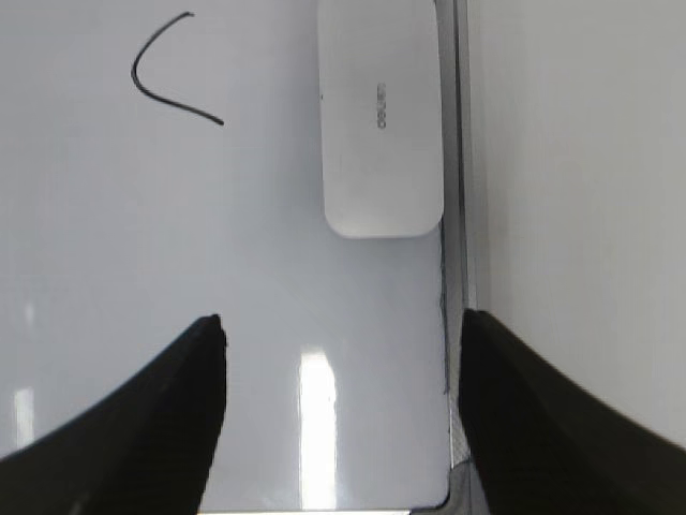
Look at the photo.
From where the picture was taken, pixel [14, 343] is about 0.299 m away.
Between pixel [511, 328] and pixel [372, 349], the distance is 0.079 m.
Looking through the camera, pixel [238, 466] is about 0.293 m away.
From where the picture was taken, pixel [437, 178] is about 0.265 m away.
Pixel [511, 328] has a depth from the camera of 0.294 m.
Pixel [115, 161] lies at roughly 0.299 m from the camera.
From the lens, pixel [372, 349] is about 0.287 m away.
